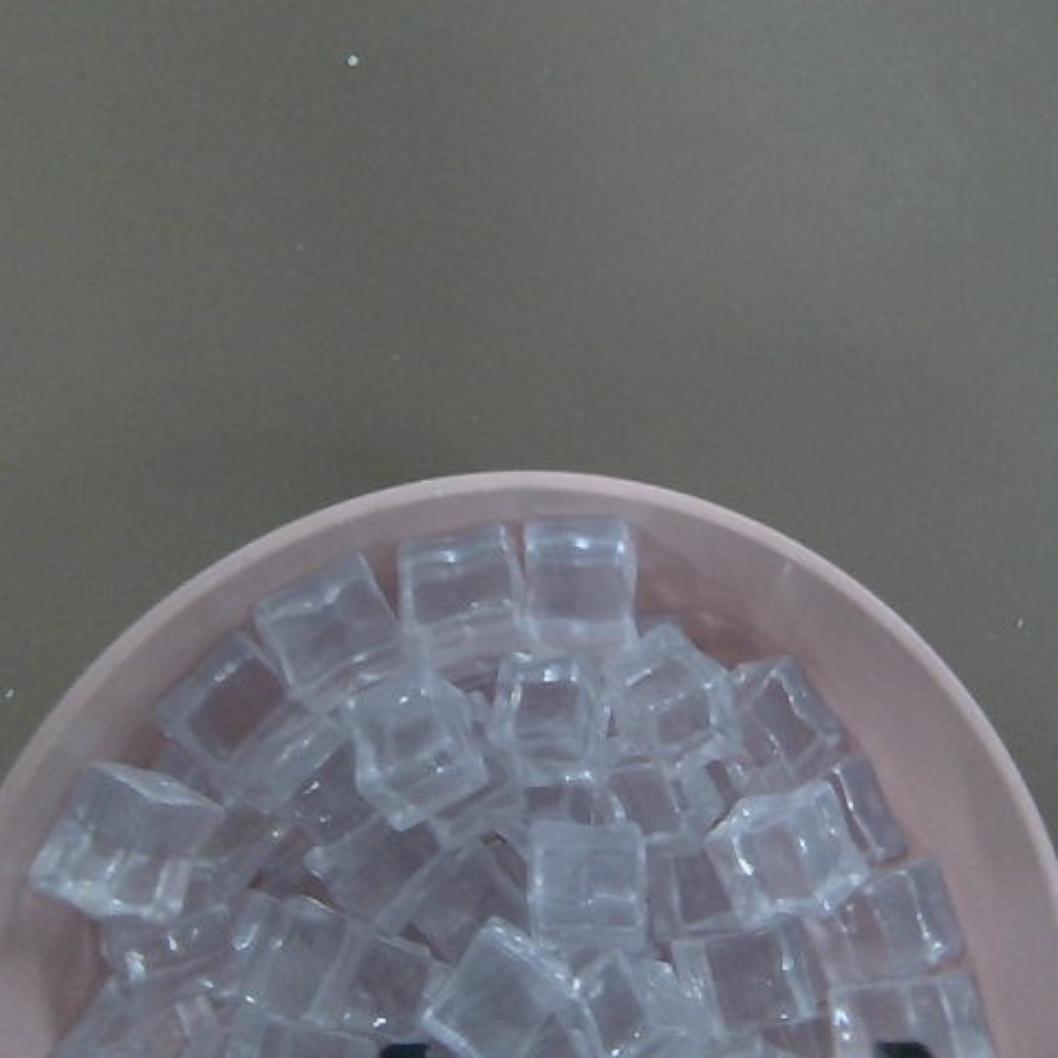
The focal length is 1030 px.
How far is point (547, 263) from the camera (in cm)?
29.6
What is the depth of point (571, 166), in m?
0.302
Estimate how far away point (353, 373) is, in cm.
28.6
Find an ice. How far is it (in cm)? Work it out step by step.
Location: (122, 847)
Opposite edges: (62, 813), (190, 877)
Apparent size = sqrt((190 - 62)^2 + (877 - 813)^2) = 143 px
Real size: about 2.6 cm
Depth = focal length * real size / apparent size = 1030 * 2.6 / 143 = 18.7 cm
